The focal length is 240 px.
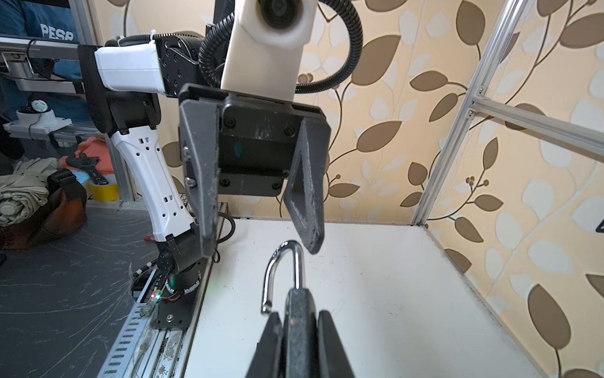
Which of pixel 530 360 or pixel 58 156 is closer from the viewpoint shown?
pixel 530 360

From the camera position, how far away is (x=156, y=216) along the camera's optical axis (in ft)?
1.424

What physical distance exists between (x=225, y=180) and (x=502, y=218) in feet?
2.423

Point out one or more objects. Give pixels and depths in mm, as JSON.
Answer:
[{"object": "black lock", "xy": [298, 314], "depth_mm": 83}]

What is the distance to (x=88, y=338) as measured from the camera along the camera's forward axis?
1.381 feet

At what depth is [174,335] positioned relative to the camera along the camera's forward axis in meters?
0.446

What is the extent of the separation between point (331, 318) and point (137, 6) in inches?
29.41

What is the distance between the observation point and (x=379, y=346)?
48.9 cm

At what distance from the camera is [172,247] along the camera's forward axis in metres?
0.439

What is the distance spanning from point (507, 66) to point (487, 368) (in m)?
0.697

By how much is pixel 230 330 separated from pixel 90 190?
2.009ft

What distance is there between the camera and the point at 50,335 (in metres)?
0.417

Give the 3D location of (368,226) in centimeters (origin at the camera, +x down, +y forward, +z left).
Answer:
(12.3, 82.9, -23.4)

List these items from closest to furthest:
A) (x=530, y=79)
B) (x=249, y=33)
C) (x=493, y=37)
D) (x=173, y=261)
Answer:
(x=249, y=33) < (x=173, y=261) < (x=530, y=79) < (x=493, y=37)

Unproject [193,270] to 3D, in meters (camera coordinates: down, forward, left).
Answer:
(0.164, 0.510, 0.233)

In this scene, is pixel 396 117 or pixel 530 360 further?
pixel 396 117

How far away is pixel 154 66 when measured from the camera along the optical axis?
275 millimetres

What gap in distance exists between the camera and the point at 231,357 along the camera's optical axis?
1.422 ft
